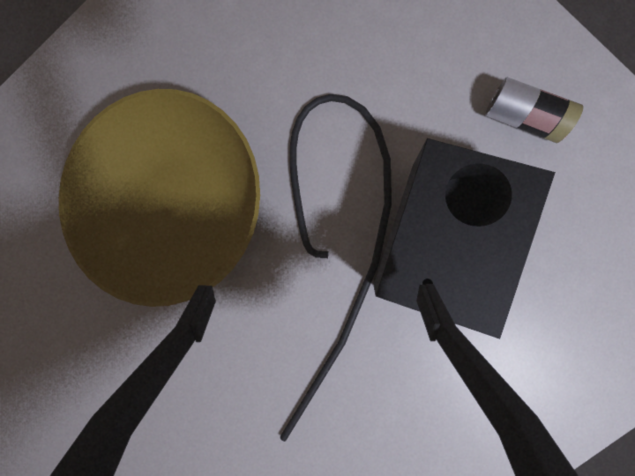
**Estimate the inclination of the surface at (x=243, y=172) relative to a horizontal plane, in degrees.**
45

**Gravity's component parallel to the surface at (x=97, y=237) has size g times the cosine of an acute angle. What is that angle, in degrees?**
43

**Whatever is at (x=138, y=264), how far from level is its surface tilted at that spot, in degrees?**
37

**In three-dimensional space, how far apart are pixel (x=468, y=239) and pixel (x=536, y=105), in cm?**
10.7

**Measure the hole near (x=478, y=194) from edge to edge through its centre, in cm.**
3.4

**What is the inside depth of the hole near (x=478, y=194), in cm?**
3.9

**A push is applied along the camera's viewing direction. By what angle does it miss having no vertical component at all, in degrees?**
81

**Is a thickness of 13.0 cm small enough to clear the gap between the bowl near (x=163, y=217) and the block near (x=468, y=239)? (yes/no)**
No.

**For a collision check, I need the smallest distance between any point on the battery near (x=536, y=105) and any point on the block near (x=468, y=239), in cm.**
3.9

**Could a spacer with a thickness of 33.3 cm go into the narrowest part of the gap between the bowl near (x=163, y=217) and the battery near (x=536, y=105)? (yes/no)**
No.

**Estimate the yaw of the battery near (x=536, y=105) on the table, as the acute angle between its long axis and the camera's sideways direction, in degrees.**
26

